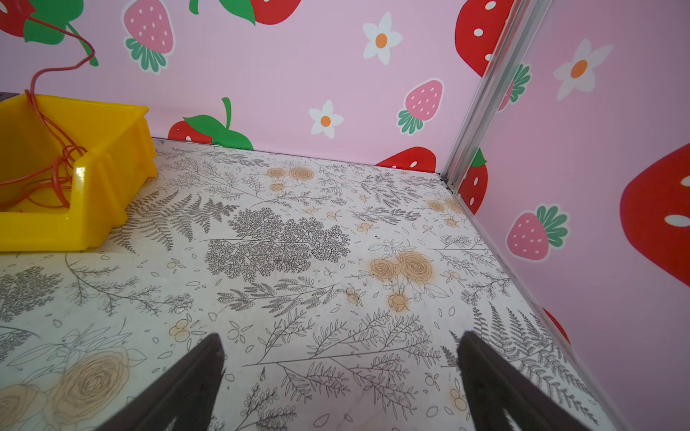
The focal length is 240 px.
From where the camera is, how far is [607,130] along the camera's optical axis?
0.259 meters

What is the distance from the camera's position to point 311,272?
0.249 metres

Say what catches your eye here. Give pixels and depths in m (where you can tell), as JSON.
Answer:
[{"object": "red cables", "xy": [56, 175]}, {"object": "yellow bin", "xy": [101, 179], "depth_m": 0.222}]

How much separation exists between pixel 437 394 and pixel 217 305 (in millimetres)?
189

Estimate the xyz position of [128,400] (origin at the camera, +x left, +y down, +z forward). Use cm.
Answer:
(13.4, 11.3, 15.3)

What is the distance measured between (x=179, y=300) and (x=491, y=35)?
53.6cm

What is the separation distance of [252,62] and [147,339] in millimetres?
374

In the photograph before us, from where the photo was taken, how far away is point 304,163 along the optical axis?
420mm

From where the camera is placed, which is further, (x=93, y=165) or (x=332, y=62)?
(x=332, y=62)

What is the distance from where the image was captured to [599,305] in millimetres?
254

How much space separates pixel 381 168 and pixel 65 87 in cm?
53.8

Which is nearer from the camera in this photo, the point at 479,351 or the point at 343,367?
the point at 479,351

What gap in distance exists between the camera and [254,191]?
1.108ft

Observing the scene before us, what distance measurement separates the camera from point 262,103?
1.386 feet

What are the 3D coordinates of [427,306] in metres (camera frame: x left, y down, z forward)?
(-0.086, 0.091, 0.241)

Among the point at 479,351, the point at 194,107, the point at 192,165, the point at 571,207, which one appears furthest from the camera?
the point at 194,107

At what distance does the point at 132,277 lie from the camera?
0.214 metres

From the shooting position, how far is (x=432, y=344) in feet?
0.695
